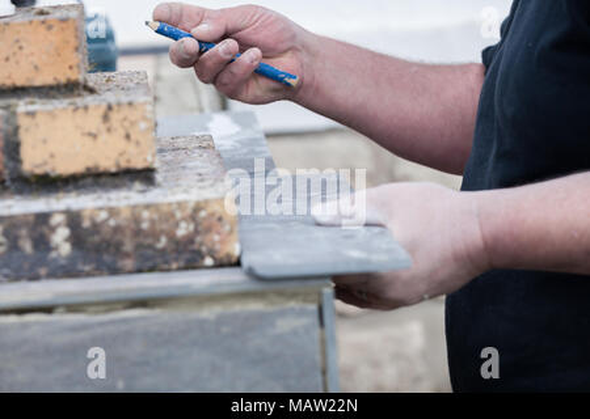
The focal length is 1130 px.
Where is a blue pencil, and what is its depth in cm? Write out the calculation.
Position in the image: (209, 46)
Edges: (146, 22), (296, 83)
Apparent size = sqrt((296 - 146)^2 + (83 - 22)^2) = 162 px
Actual size ≈ 16.5 cm
Distance = focal length * actual size / apparent size = 1130 * 16.5 / 162 = 115.1 cm
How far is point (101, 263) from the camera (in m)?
0.761
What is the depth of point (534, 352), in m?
0.944
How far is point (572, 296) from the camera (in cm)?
93.2
